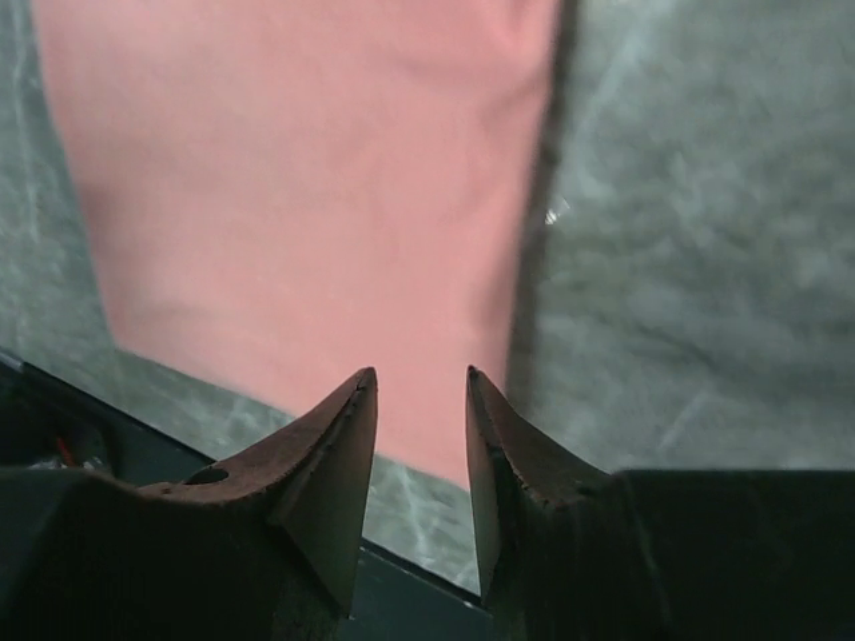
The approach depth from the fingertips to the pink cloth located at x=301, y=174 is about 8 centimetres.
Relative to my fingers, the pink cloth located at x=301, y=174 is on my left.
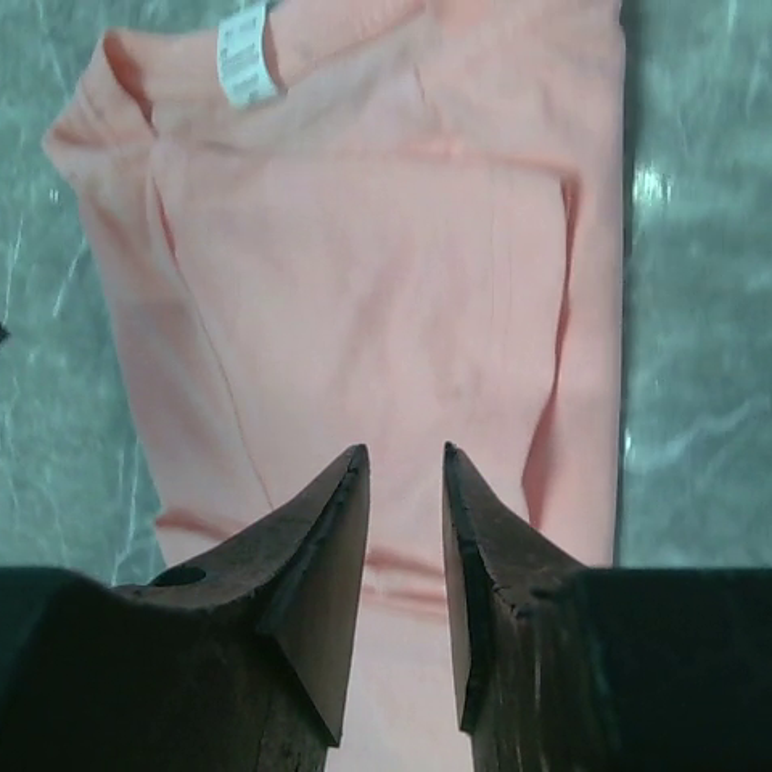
The approach depth from the fingertips to the pink cloth located at x=372, y=256 is about 11 centimetres.
Relative to my fingers, the pink cloth located at x=372, y=256 is on my left.
